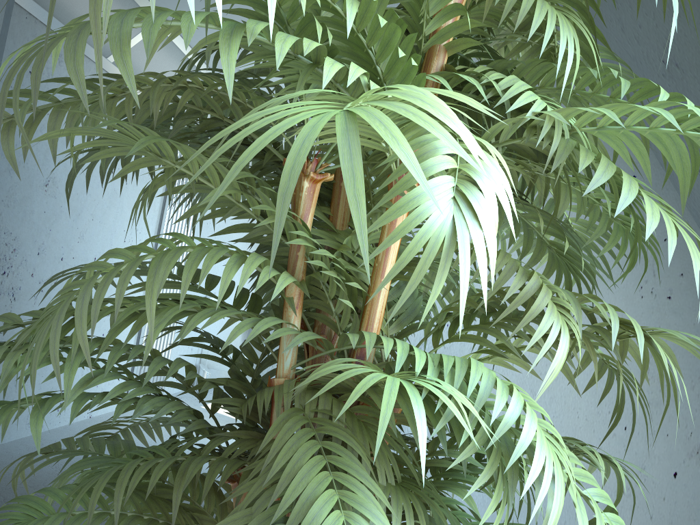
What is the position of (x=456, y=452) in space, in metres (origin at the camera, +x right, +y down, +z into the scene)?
(0.13, 0.23, 0.74)

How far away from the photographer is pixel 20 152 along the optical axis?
6.68 ft

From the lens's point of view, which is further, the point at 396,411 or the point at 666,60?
the point at 666,60

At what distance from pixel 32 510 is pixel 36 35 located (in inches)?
76.3

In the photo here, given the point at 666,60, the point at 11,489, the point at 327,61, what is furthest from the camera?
the point at 11,489

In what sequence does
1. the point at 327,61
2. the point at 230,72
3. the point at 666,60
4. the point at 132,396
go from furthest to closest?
1. the point at 666,60
2. the point at 132,396
3. the point at 327,61
4. the point at 230,72

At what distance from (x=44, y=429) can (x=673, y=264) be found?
198 cm

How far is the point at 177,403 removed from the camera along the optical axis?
73 centimetres

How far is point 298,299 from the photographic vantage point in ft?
2.34

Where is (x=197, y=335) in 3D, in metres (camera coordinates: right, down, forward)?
(-0.48, 0.23, 1.90)

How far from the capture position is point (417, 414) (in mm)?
462

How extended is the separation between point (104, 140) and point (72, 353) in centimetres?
24

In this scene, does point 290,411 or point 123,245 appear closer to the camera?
point 290,411

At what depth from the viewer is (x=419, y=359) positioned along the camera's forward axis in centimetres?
59

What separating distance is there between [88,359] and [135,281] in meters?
1.44

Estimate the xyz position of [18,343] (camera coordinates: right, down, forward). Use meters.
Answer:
(-0.34, 0.08, 0.62)

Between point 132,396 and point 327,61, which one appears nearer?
point 327,61

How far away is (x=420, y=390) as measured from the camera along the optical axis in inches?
24.8

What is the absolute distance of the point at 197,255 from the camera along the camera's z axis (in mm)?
622

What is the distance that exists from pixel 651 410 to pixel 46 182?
1996 millimetres

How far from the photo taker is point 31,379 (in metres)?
0.60

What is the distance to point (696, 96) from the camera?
141cm

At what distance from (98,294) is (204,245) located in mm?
170
